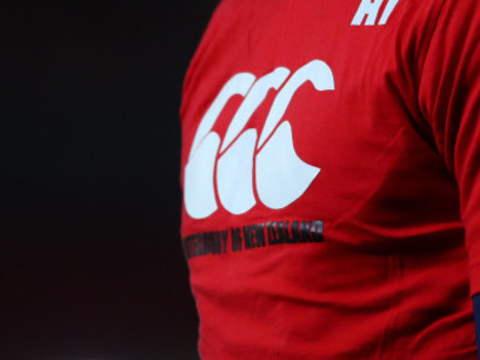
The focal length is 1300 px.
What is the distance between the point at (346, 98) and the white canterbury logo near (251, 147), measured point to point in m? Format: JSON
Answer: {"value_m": 0.19}
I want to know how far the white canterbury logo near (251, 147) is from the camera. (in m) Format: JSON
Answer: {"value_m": 1.40}
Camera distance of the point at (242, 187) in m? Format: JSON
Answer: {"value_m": 1.39}
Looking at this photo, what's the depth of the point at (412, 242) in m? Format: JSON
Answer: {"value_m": 1.24}
